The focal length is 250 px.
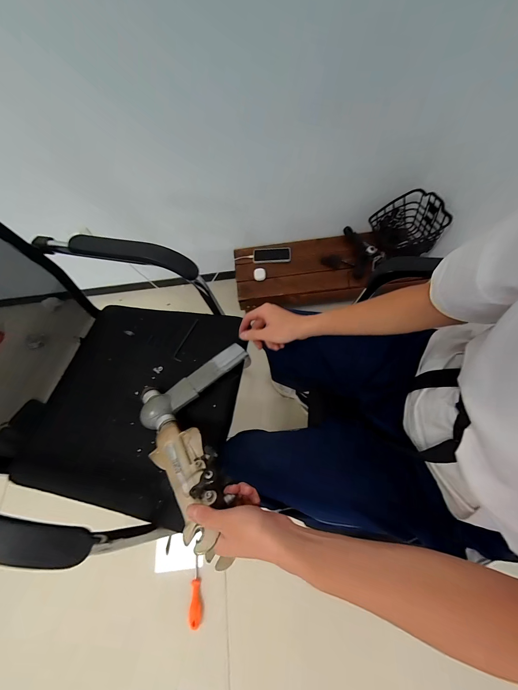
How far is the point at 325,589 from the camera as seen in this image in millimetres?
264

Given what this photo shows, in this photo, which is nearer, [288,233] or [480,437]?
[480,437]

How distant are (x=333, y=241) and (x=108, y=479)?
1.179 m

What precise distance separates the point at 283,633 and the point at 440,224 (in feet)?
4.657

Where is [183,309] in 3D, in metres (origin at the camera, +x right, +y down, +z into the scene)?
(-0.394, -0.187, 1.317)

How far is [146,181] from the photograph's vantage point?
840 mm

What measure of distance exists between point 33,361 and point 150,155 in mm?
1075

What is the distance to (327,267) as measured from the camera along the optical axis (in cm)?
108.8

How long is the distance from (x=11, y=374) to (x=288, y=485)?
55.10 inches

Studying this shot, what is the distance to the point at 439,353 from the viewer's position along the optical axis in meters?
0.446

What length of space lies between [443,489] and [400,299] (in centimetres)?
28.5

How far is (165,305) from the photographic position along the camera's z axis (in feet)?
4.229

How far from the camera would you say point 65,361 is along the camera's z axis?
114.2cm

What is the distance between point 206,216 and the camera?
1.002 meters

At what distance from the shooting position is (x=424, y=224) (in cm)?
98.5

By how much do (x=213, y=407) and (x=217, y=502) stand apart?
234mm

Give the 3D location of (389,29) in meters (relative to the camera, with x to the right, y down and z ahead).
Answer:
(0.115, -0.280, 0.224)

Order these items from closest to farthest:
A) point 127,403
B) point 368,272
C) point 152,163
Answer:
point 127,403
point 152,163
point 368,272

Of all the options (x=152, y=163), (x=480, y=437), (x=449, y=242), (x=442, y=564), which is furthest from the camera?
(x=449, y=242)

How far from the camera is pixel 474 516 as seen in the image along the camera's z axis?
342 millimetres

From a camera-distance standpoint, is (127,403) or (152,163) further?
(152,163)

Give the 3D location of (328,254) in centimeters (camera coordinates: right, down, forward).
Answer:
(30.6, -39.7, 111.2)
